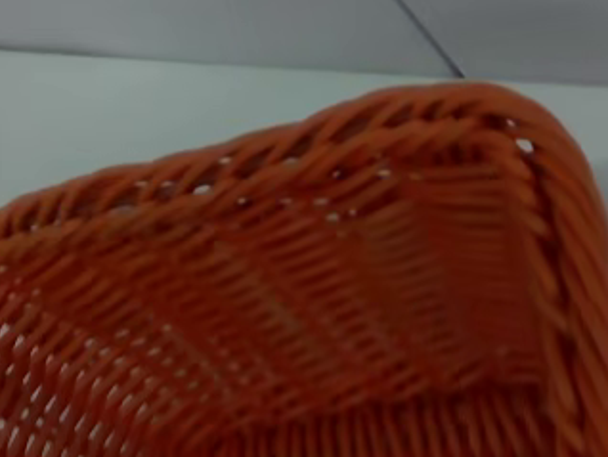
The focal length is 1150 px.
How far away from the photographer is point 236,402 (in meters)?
0.371

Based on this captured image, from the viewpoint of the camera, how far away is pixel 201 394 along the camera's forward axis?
1.219ft

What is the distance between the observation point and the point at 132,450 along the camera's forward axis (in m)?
0.375

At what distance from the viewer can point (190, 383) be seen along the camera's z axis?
1.210 ft
